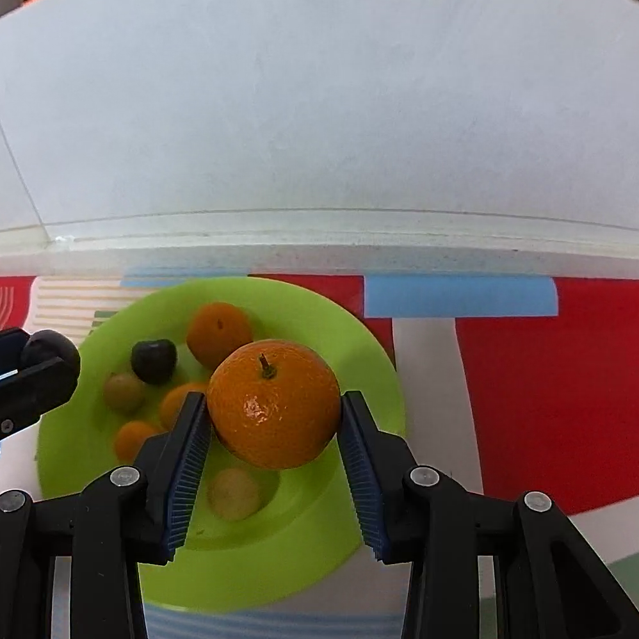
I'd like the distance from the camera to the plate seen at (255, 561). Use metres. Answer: 0.16
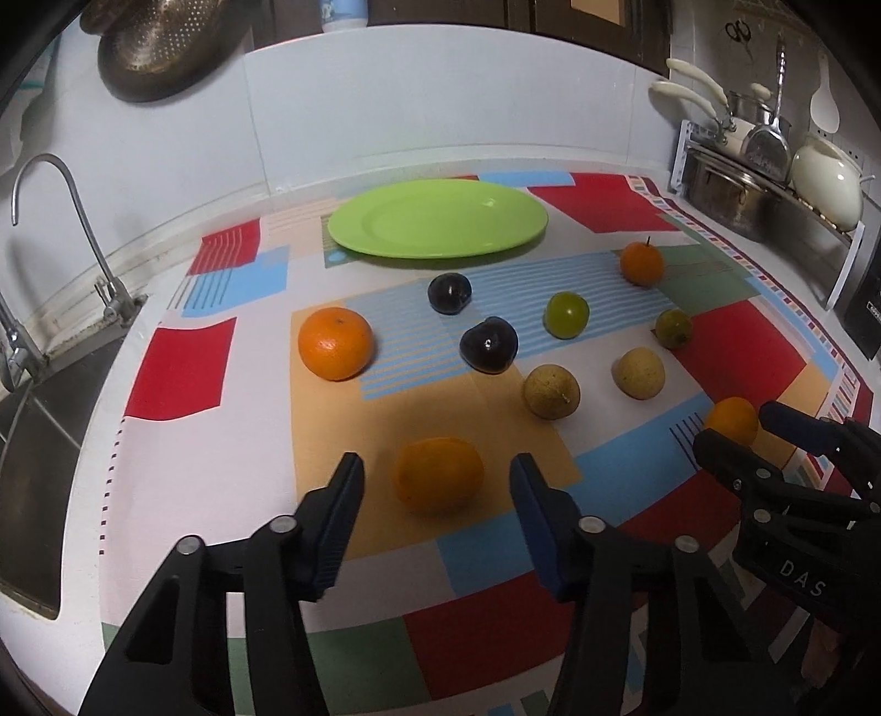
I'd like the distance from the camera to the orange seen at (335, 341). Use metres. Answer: 0.17
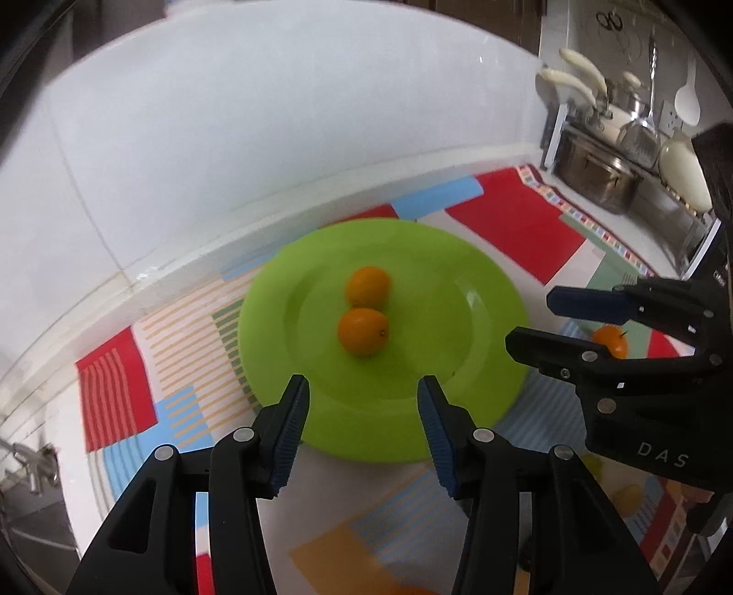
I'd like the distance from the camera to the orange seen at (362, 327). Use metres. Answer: 0.18
